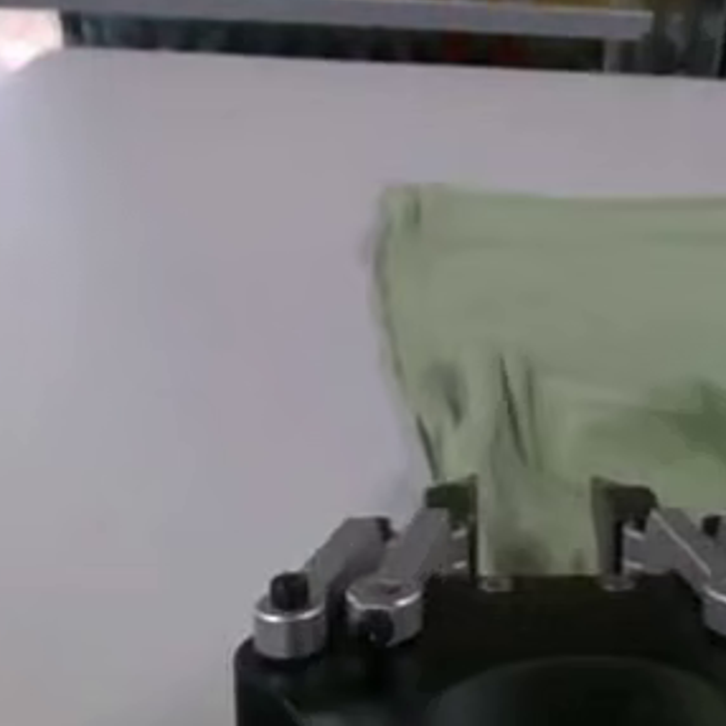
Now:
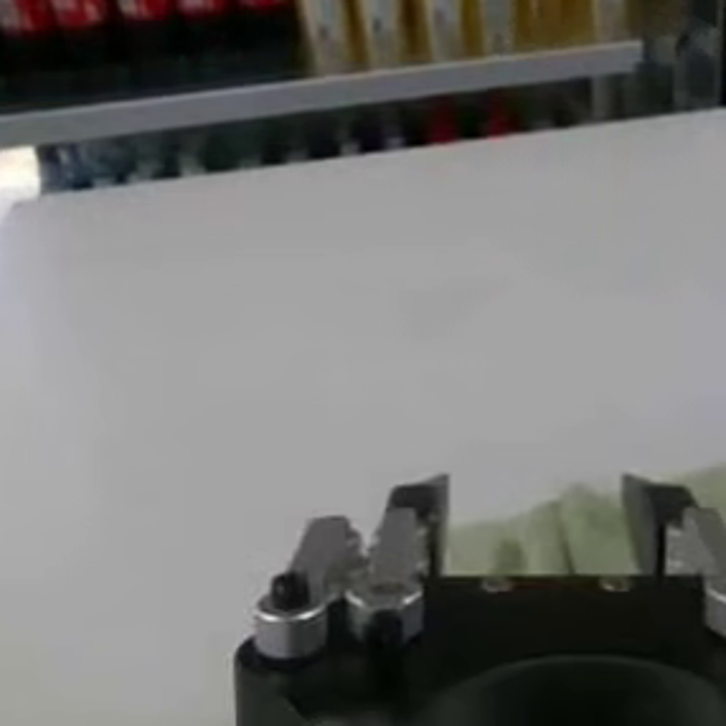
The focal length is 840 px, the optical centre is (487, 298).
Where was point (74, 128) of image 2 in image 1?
[105, 1]
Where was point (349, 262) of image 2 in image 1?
[332, 149]
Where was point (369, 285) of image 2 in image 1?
[346, 170]
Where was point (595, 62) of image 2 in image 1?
[607, 25]
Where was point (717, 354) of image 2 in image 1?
[627, 271]
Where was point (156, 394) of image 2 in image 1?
[146, 223]
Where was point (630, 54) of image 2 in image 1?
[641, 24]
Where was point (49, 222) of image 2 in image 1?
[72, 72]
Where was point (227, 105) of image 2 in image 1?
[251, 4]
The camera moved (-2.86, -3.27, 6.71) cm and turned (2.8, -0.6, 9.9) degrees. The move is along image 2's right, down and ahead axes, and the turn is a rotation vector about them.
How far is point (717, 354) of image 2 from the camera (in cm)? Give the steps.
In image 1: (627, 271)
Lens distortion: small
Without the rotation = (627, 271) rotated by (-2.8, 0.6, -9.9) degrees = (633, 287)
Disparity in x = 633 − 717 = -84 px
Pixels from centre = 633 − 487 = 146 px
Depth = (focal length × move right − pixels from centre × move ahead) / disparity = (840 × (-2.86) − 146 × 6.71) / (-84) = (-2402.4 − 979.66) / (-84) = -3382.06 / (-84) = 40.3 cm
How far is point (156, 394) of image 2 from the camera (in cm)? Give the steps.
In image 1: (146, 223)
Lens distortion: small
Without the rotation = (146, 223) rotated by (-2.8, 0.6, -9.9) degrees = (152, 323)
Disparity in y = 323 − 394 = -71 px
Pixels from centre = 323 − 298 = 25 px
Depth = (focal length × move down − pixels from centre × move ahead) / disparity = (840 × (-3.27) − 25 × 6.71) / (-71) = (-2746.8 − 167.75) / (-71) = -2914.55 / (-71) = 41.1 cm
